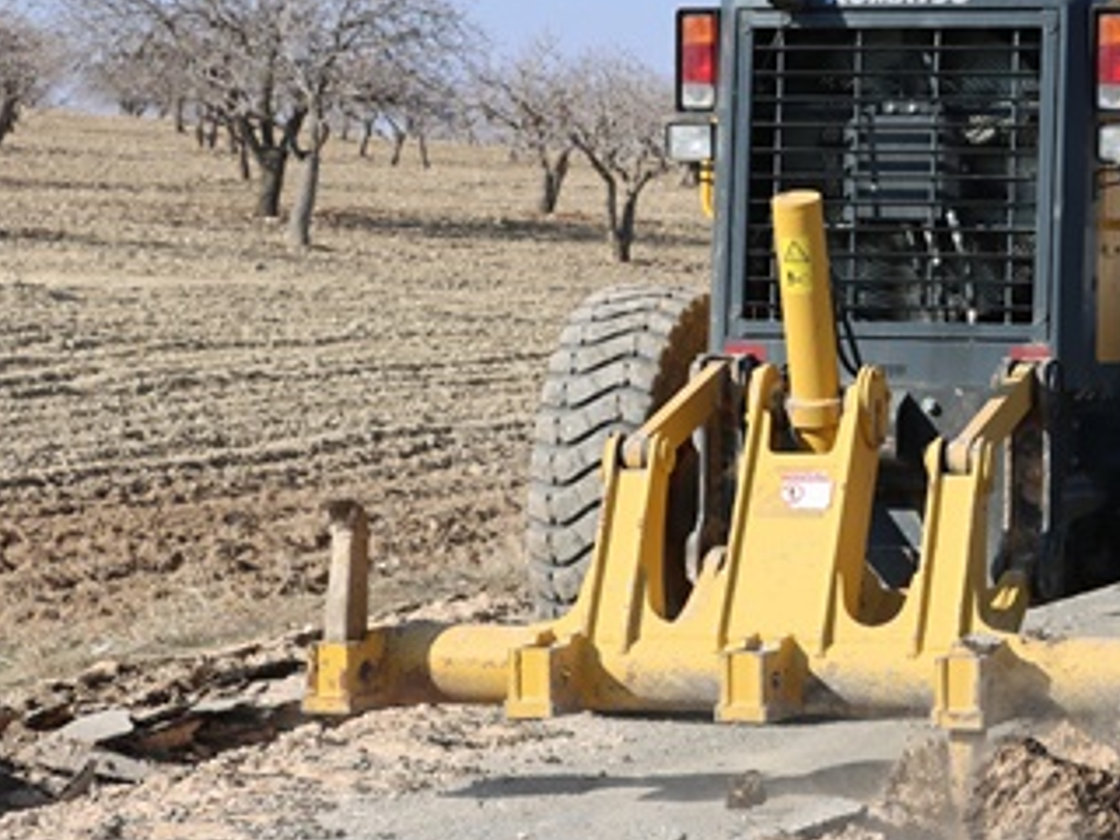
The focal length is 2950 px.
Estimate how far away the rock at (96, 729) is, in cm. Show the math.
Edge pixels: (59, 734), (132, 715)
Real size ≈ 24.0 cm
Size in pixels = √((132 - 59)² + (734 - 715)²) = 75 px
Distance = focal length × real size / size in pixels = 2950 × 24.0 / 75 = 944.0 cm
